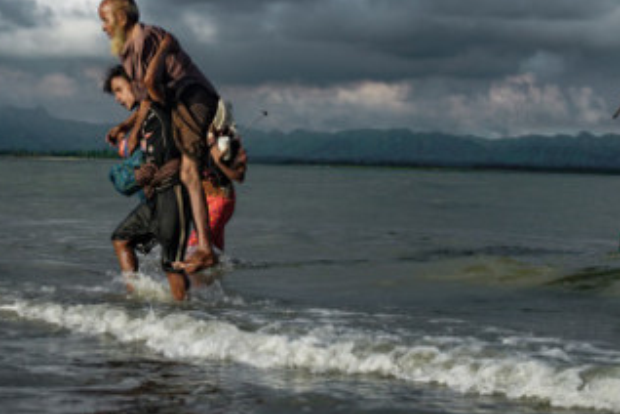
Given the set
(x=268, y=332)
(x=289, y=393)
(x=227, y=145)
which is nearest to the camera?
(x=289, y=393)

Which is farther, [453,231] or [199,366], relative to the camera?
[453,231]

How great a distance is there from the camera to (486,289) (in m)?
12.7

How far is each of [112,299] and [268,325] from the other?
2.58 m

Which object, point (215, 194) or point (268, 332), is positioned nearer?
point (268, 332)

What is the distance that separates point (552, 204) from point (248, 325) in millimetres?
44870

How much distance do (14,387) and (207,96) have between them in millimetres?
3581

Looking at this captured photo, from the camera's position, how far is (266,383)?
258 inches

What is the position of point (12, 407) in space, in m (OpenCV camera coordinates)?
(-1.76, 1.18, 5.63)

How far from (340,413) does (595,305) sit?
632 cm

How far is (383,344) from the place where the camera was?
7.54 m

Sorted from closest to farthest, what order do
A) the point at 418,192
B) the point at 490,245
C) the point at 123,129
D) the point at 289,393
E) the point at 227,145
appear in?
1. the point at 289,393
2. the point at 123,129
3. the point at 227,145
4. the point at 490,245
5. the point at 418,192

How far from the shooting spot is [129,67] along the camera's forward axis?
865cm

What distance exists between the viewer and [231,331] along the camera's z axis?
8.08m

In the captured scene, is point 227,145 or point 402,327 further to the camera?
point 227,145

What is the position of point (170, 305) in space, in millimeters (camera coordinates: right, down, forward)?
(-1457, 1024, 9931)

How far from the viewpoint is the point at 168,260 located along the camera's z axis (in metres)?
9.25

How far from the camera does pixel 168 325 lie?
27.6ft

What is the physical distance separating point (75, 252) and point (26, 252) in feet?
2.88

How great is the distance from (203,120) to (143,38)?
3.10 feet

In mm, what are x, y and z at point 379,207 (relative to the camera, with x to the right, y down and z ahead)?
(2835, 25, 39256)

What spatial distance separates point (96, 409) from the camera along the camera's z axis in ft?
18.5

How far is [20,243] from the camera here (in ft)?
61.2
